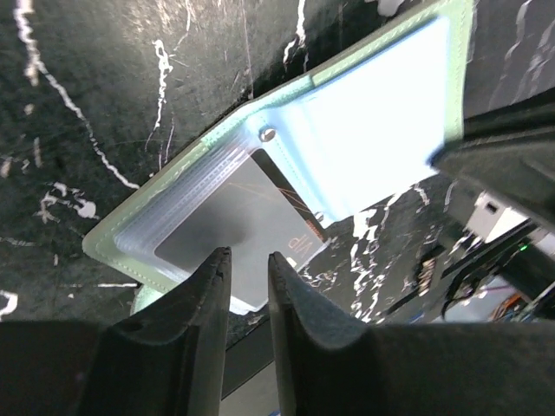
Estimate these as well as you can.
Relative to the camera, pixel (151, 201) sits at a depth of 129 mm.
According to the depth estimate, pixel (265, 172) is 139 mm from the camera.
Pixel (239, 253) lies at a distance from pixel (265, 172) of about 41 mm.
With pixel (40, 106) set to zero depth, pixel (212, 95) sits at 28 mm.
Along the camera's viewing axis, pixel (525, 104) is 181 mm out.
